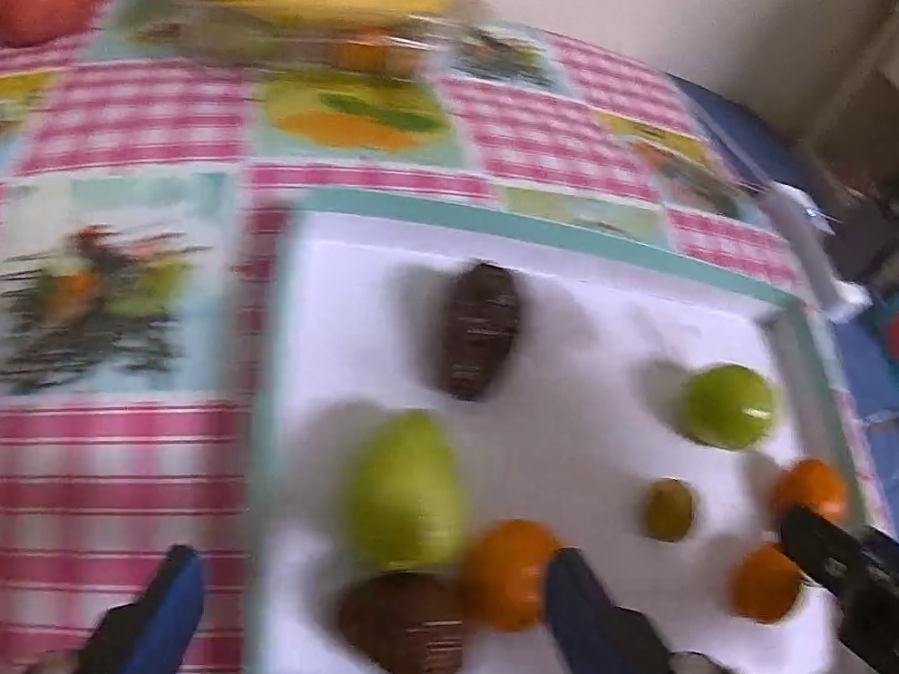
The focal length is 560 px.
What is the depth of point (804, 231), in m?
0.313
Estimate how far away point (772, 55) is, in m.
0.400
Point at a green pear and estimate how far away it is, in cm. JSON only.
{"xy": [406, 491], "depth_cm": 15.5}
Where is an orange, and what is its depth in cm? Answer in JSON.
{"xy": [506, 577], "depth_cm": 15.6}
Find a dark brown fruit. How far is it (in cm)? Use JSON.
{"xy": [406, 627], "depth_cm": 14.5}
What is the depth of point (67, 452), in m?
0.177
